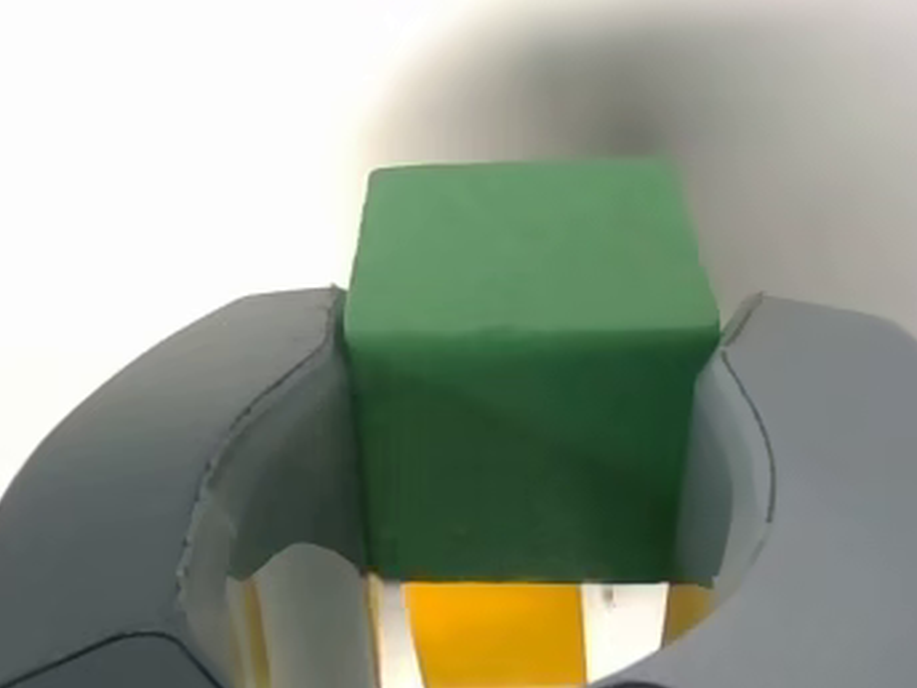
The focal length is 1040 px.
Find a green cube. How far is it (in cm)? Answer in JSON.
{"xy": [531, 313], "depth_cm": 10.6}
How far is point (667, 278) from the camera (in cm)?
10.8
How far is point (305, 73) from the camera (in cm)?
24.7
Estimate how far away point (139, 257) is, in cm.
28.2
